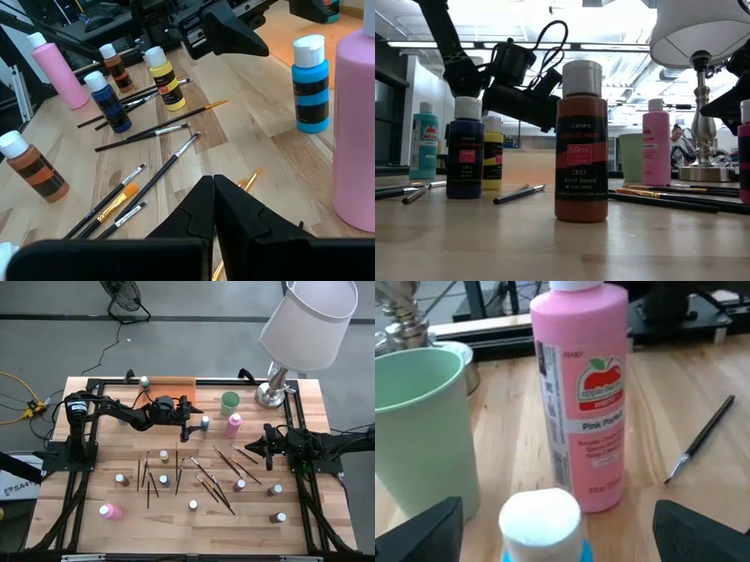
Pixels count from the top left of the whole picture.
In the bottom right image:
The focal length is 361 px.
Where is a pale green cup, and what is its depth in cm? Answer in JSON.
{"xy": [408, 433], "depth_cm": 19.2}
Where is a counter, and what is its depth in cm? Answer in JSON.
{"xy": [693, 401], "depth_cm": 33.7}
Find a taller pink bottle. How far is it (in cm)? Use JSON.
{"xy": [585, 389], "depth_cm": 18.8}
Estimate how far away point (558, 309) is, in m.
0.170
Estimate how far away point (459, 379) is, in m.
0.203
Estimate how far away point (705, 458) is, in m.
0.274
